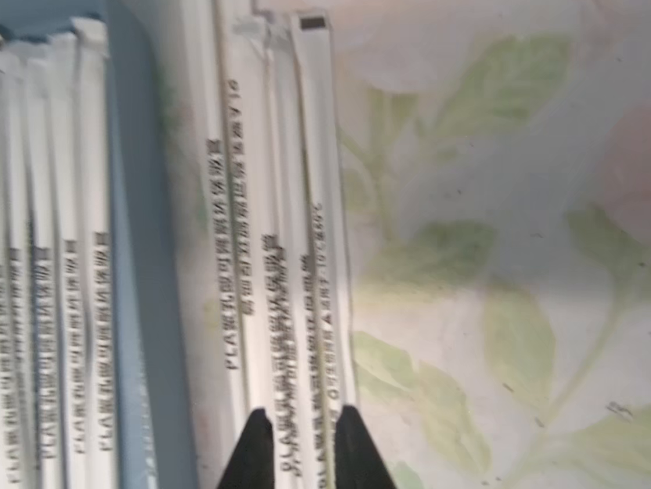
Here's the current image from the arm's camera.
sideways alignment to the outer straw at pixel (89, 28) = Left by 8.9 cm
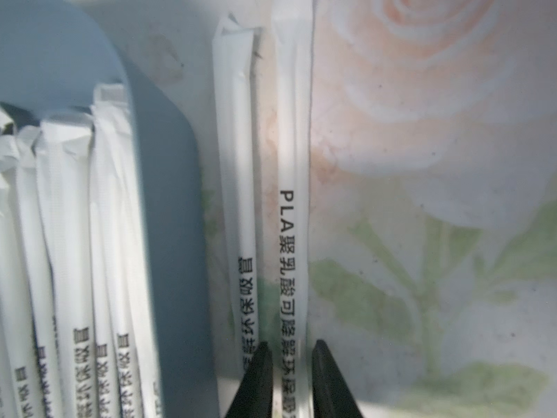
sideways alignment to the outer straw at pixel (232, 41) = Left by 2.0 cm
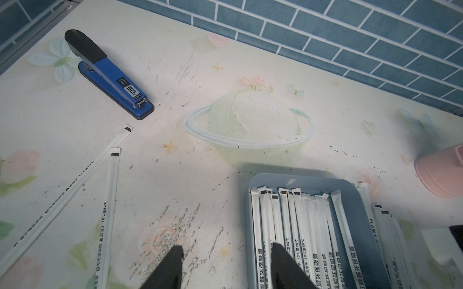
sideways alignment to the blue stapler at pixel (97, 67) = Left by 19.6 cm
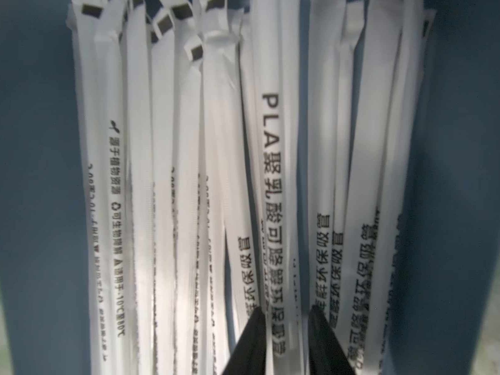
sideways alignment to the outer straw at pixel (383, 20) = Right by 3.9 cm
